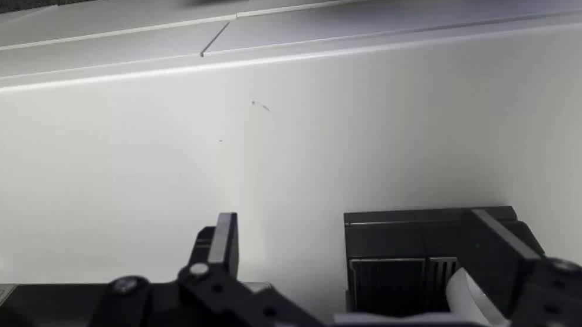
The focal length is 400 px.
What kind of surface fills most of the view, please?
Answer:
A plain, smooth white surface
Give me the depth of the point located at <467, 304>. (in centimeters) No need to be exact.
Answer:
33 cm
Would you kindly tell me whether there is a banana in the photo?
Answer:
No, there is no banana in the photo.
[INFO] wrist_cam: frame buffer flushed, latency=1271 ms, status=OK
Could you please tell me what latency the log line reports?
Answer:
The log line reports a latency of 1271 ms.
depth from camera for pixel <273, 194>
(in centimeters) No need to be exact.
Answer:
44 cm
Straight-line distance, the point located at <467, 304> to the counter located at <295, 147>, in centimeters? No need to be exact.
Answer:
20 cm
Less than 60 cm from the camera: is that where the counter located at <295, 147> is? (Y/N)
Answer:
Y
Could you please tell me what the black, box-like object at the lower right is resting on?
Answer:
A white surface
